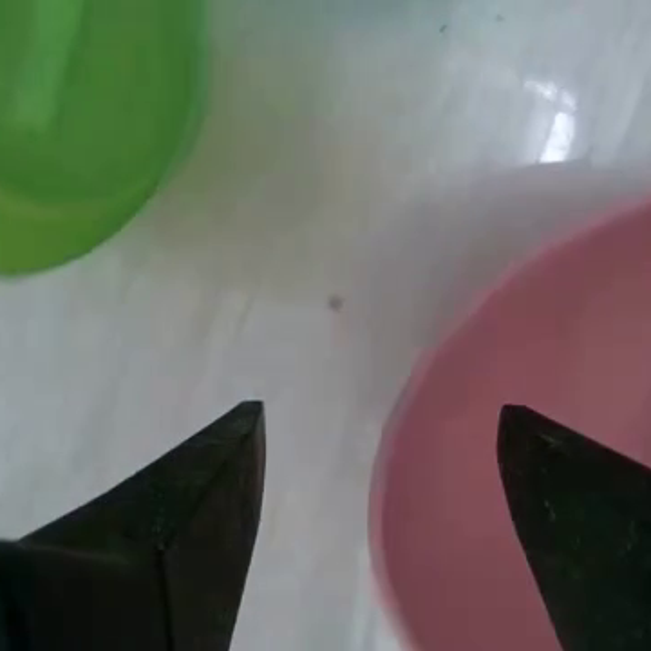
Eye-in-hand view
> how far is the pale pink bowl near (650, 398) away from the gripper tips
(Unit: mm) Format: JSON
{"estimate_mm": 124}
